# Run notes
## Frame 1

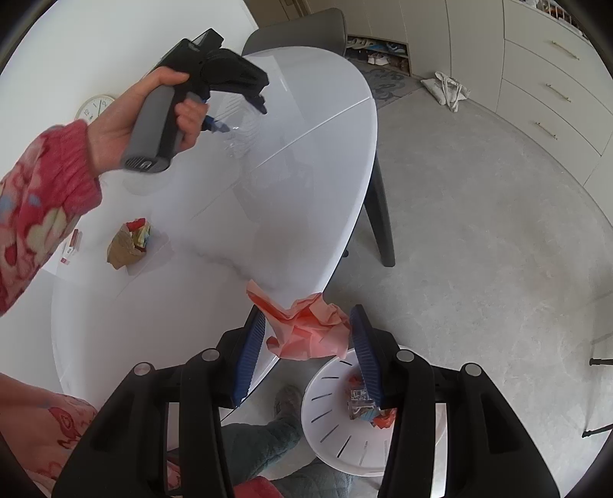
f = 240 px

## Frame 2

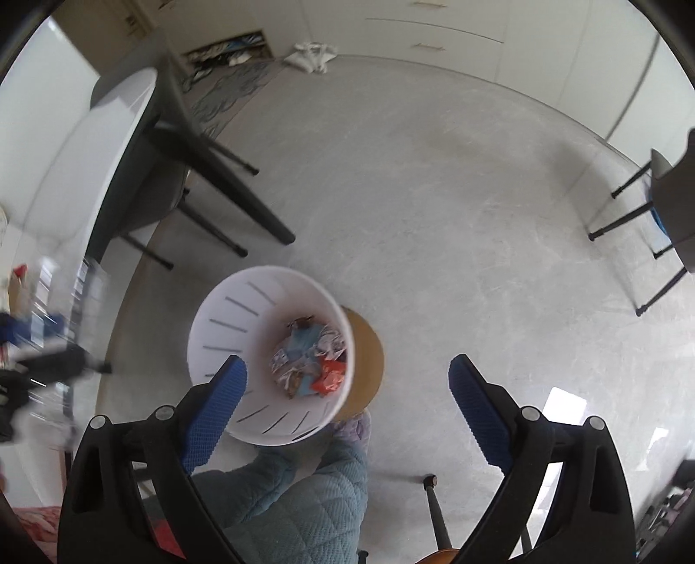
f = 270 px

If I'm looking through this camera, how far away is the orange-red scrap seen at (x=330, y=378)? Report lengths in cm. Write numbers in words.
Forty-eight centimetres
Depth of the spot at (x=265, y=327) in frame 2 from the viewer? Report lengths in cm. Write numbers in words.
Fifty centimetres
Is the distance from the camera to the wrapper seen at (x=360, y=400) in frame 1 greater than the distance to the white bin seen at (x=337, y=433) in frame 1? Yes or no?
Yes
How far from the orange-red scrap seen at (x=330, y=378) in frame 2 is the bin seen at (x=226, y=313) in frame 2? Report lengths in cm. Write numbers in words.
Twenty-two centimetres
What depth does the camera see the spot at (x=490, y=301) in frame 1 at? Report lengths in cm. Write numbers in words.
Seventy-two centimetres
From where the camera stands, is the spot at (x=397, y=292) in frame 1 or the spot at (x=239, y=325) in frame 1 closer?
The spot at (x=239, y=325) in frame 1
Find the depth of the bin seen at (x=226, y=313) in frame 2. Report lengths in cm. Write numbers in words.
Forty-one centimetres
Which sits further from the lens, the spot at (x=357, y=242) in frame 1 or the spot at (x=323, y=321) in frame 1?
The spot at (x=357, y=242) in frame 1
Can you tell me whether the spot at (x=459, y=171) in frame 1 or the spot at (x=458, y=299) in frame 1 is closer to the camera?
The spot at (x=458, y=299) in frame 1
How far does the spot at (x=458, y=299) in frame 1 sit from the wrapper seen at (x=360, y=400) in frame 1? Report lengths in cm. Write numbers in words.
Fifty-eight centimetres
